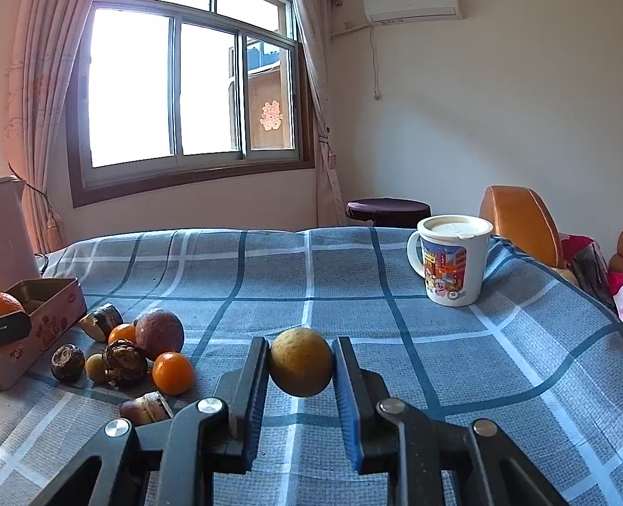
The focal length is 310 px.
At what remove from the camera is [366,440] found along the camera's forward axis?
0.07 m

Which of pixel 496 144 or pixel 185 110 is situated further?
pixel 496 144

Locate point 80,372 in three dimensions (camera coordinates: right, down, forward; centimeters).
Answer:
(-22.3, 11.4, 22.3)

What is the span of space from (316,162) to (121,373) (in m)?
2.42

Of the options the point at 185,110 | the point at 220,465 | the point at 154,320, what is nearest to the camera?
the point at 220,465

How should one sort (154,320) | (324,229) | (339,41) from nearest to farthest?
(154,320)
(324,229)
(339,41)

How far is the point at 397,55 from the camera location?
2132mm

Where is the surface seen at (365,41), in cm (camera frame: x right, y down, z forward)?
(49.0, -184.0, 221.3)

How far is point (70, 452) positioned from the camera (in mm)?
140

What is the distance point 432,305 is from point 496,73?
93.79 inches

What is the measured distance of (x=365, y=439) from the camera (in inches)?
2.59

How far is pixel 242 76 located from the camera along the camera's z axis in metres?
1.77

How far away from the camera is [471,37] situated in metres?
1.76

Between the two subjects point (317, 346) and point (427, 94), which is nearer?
point (317, 346)

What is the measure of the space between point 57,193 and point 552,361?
1.49 metres

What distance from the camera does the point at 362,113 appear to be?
2.46 meters

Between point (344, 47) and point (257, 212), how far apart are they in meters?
1.73

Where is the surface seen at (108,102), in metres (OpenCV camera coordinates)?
(-0.965, -0.742, 1.137)

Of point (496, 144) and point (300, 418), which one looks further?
point (496, 144)

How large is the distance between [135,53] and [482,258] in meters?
1.75

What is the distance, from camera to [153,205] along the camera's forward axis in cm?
137.1

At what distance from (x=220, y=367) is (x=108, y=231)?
1.25 metres

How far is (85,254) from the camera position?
19.74 inches
